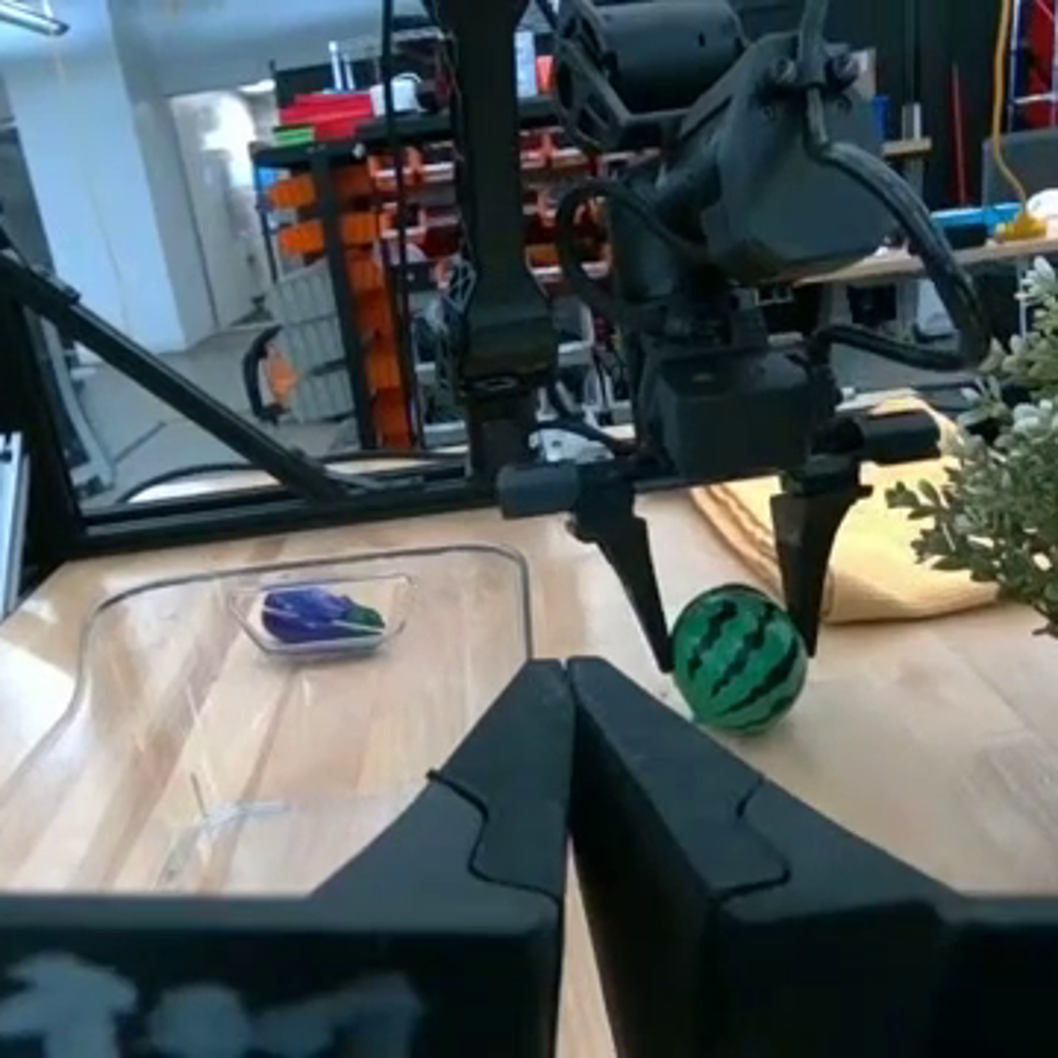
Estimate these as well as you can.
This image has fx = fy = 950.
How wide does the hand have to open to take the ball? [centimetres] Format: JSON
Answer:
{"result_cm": 5.5}
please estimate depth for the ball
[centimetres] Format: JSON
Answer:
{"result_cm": 39.3}
